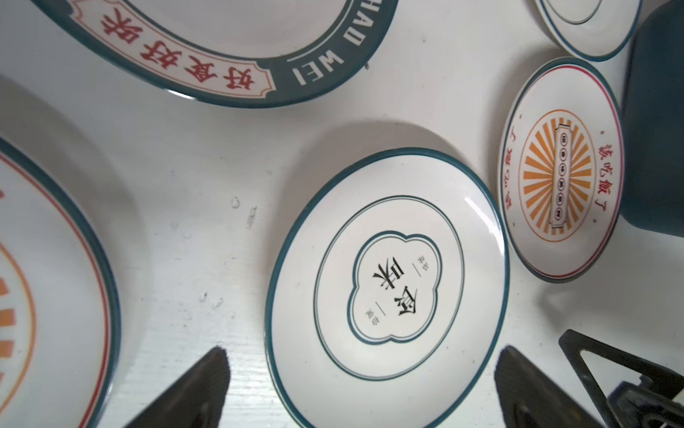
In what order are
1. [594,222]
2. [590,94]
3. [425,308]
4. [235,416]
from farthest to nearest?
[594,222], [590,94], [425,308], [235,416]

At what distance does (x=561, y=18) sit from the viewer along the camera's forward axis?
0.222 m

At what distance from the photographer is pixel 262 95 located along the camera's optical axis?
0.137 metres

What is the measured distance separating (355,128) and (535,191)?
0.176 meters

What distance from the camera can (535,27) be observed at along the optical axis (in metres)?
0.221

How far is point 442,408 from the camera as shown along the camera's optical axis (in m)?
0.202

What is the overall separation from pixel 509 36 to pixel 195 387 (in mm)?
281

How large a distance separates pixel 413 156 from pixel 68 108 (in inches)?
6.54

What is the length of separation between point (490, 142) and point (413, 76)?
0.084 m

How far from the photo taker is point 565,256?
0.832ft

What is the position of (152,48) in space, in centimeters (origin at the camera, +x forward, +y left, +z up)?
(12.3, 8.1, 6.6)

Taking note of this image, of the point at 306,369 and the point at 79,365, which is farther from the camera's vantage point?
the point at 306,369

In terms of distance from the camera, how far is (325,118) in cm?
16.6

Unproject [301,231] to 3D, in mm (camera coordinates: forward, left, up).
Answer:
(155, 21, -9)

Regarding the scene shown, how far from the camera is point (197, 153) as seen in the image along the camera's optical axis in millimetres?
144

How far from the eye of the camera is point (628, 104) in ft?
0.874

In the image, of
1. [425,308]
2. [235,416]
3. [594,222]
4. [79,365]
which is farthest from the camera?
[594,222]

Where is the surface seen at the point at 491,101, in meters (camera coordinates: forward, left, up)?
(0.212, -0.120, 0.084)

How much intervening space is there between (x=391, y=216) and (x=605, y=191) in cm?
24.5

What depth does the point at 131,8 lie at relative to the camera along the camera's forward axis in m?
0.122

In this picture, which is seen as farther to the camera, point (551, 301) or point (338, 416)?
point (551, 301)

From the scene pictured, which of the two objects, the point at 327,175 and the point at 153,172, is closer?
the point at 153,172

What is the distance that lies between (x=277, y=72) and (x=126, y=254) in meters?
0.109
